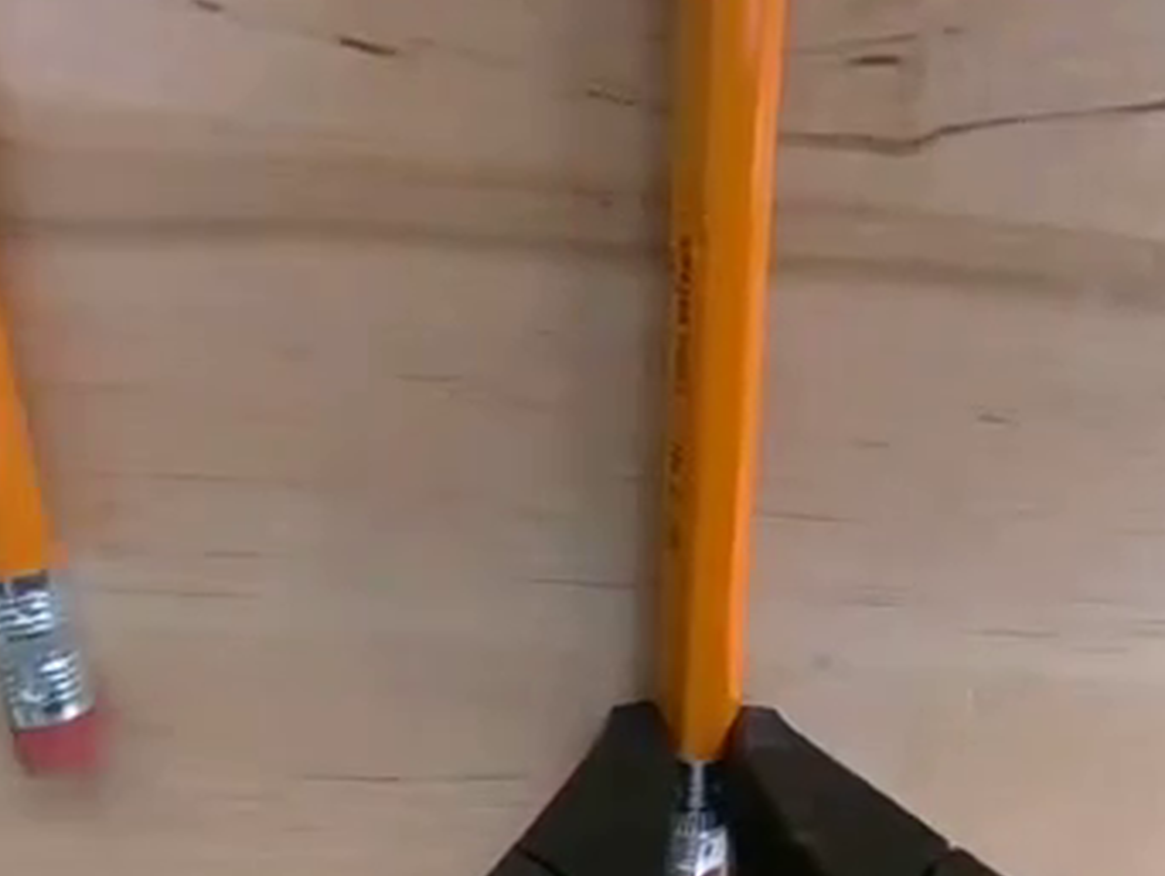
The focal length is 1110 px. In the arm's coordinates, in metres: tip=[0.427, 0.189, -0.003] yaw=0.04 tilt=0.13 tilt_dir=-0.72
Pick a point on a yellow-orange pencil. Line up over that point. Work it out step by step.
Yellow-orange pencil: pixel (710, 349)
Where the gripper would land: (714, 745)
Offset right in the picture: about -0.003 m
Offset up in the picture: about 0.041 m
Picture right, in the arm's axes = (cos(yaw), sin(yaw)) = (cos(0.04), sin(0.04)) = (0.999, 0.040)
Picture up, in the arm's axes = (-sin(yaw), cos(yaw)) = (-0.040, 0.999)
Move = offset right * picture right + offset up * picture up = -0.003 * (0.999, 0.040) + 0.041 * (-0.040, 0.999) = (-0.005, 0.041) m
Target = tip + move = (0.427, 0.189) + (-0.005, 0.041) = (0.422, 0.230) m
Length of the move = sqrt((-0.005)^2 + 0.041^2) = 0.041 m
Lined up before the move (within 0.02 m)? 0.041 >= 0.02, so no
